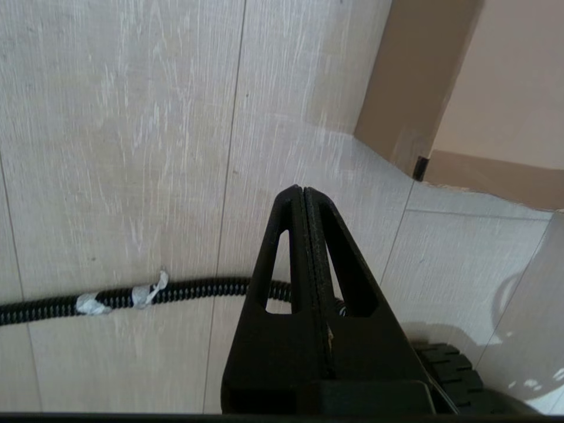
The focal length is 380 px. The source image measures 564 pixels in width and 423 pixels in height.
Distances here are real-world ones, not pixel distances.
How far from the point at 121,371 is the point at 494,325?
502 mm

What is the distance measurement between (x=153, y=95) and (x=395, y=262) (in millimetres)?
322

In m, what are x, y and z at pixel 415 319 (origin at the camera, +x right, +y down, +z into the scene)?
(0.175, 0.142, 0.508)

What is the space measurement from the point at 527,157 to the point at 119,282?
465 millimetres

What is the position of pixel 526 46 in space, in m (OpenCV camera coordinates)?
(0.231, -0.157, 0.372)

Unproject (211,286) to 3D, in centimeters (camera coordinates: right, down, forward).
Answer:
(-7.7, 8.1, 41.0)

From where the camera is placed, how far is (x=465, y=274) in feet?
1.604

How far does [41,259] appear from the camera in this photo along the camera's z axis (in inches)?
15.05

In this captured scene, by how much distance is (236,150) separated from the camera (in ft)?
1.215

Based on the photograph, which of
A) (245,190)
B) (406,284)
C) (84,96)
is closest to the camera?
(84,96)

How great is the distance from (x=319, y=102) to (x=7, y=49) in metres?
0.267

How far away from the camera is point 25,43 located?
0.991ft

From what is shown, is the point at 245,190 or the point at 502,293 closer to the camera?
the point at 245,190

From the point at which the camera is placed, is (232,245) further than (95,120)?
Yes

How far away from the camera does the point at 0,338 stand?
413mm

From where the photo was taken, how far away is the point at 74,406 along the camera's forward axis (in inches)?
18.03

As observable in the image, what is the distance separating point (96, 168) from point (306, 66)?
216 millimetres

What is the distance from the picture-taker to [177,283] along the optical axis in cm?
41.0

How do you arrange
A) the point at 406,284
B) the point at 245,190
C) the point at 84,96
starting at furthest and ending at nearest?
1. the point at 406,284
2. the point at 245,190
3. the point at 84,96

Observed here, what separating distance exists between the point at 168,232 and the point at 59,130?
13.8 centimetres

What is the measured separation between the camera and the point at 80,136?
0.340m

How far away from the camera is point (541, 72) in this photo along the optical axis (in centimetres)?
38.6
